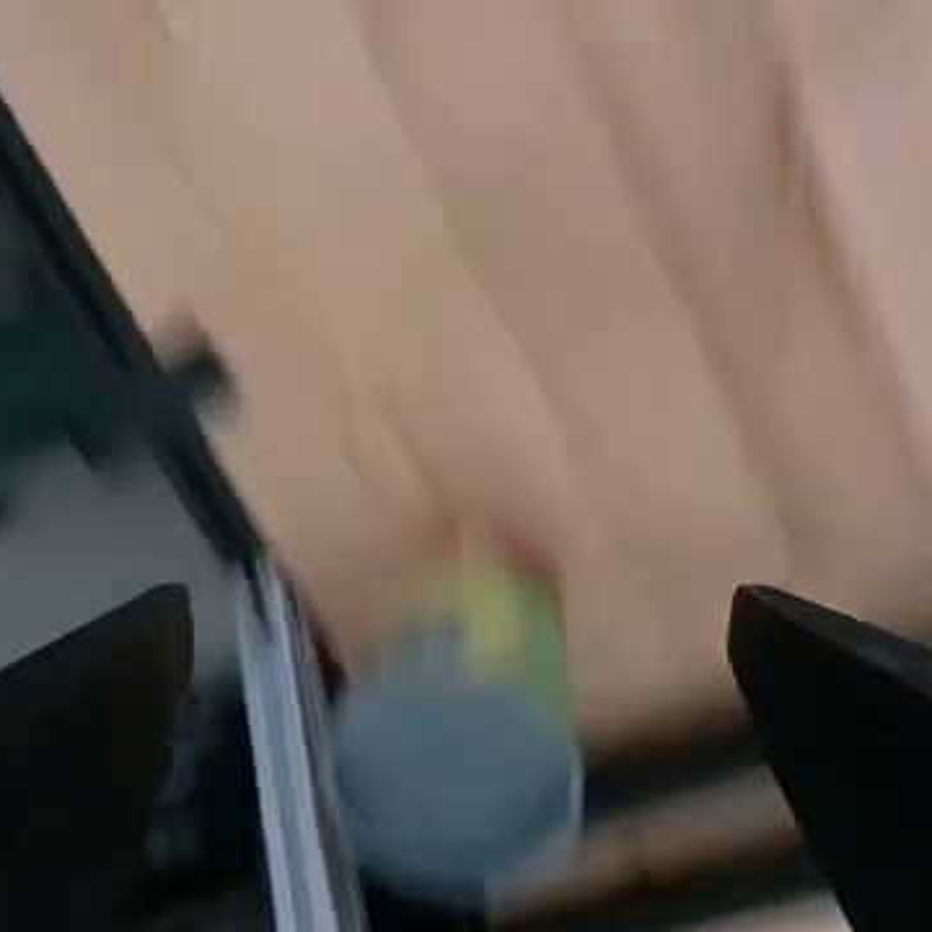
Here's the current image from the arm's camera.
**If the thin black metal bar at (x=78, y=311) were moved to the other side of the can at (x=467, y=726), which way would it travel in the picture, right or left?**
right

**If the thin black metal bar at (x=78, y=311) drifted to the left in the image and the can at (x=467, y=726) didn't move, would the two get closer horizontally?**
no

